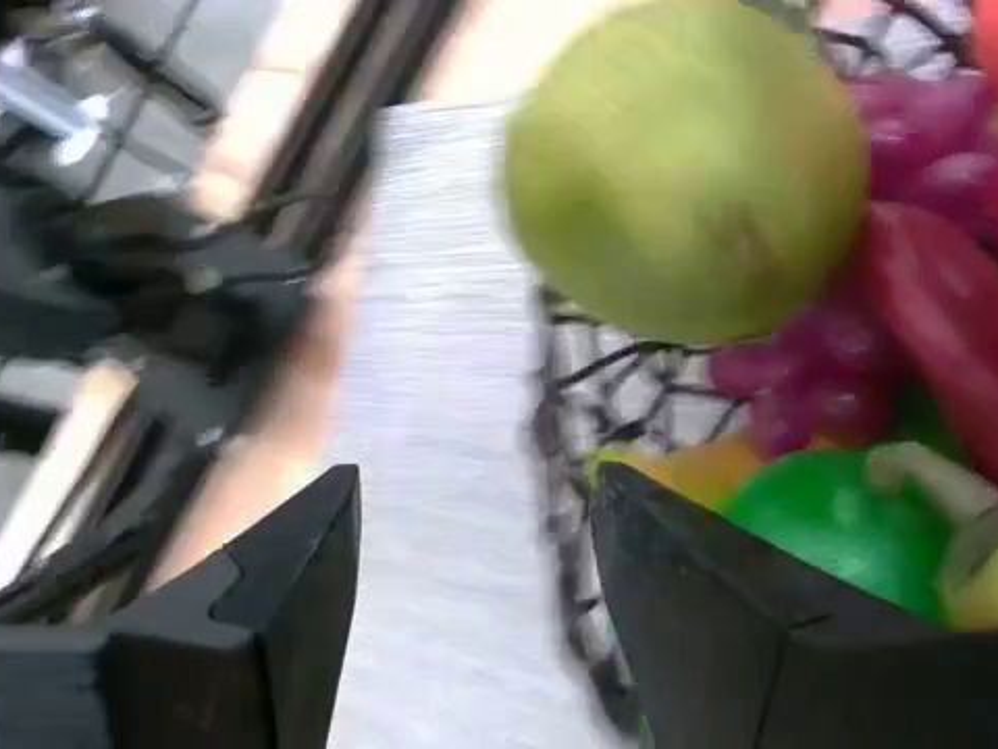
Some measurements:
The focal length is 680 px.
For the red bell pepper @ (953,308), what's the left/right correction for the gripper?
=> Right by 8.6 cm.
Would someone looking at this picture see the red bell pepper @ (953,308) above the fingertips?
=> Yes.
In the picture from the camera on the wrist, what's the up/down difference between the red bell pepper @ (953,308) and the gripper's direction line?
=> Up by 2.5 cm.
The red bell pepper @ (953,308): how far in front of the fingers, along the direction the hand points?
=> ~2.0 cm.
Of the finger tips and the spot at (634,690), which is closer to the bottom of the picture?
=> The spot at (634,690).
